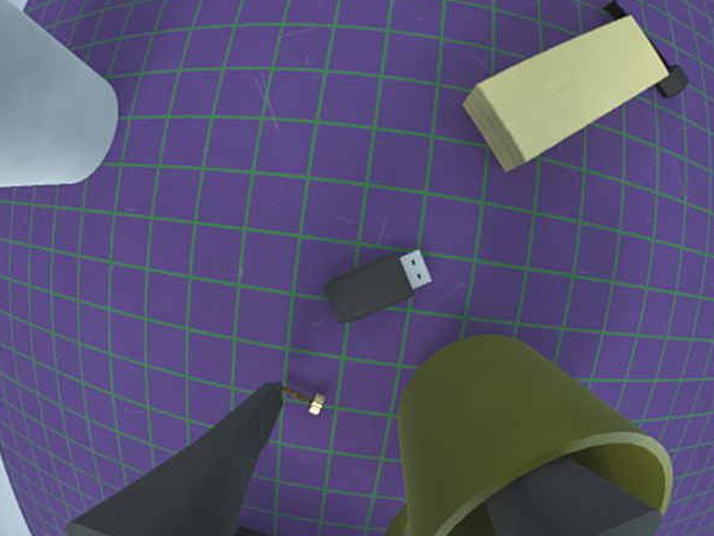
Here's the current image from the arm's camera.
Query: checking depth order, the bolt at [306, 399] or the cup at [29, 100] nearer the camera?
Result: The cup
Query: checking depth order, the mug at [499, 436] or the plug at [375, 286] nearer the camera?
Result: The mug
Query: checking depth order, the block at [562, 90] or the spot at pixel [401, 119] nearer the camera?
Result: The block at [562, 90]
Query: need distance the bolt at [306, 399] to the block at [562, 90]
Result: 0.175 meters
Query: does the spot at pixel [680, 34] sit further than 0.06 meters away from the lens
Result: Yes
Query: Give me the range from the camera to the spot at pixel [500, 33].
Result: 0.146 meters
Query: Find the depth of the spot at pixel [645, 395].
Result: 0.157 meters
